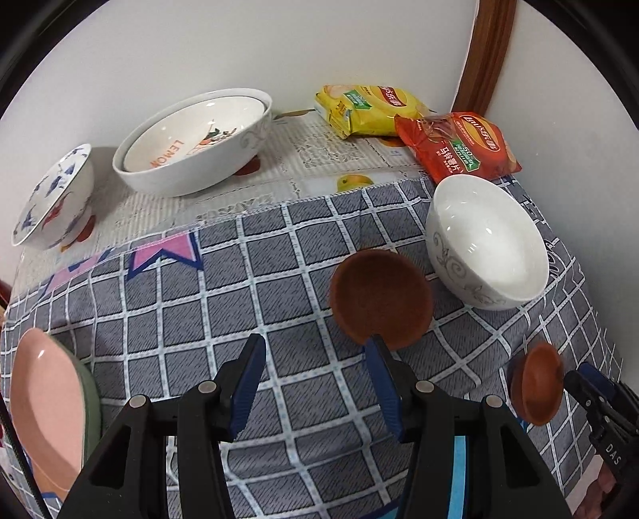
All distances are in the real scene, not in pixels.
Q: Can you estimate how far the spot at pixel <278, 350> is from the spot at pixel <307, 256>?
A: about 3.1 inches
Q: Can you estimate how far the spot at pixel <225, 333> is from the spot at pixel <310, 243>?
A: about 3.9 inches
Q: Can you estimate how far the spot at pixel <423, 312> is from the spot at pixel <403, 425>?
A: about 4.2 inches
